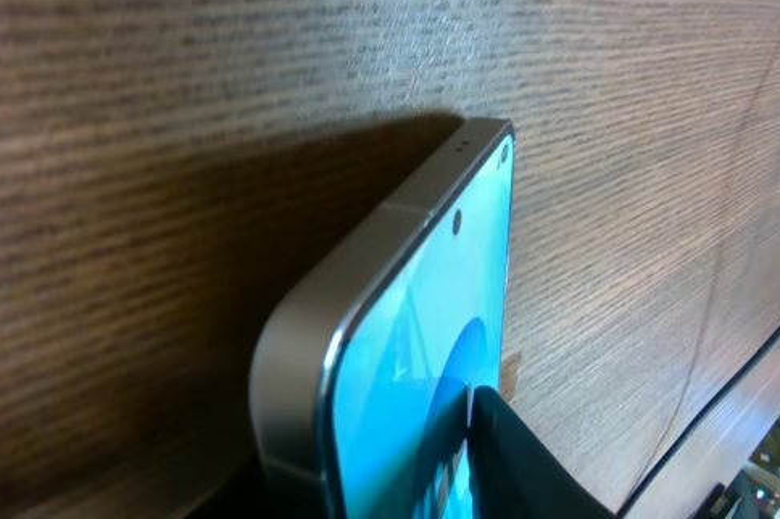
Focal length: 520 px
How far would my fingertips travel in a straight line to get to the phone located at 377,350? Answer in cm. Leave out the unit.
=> 4.2
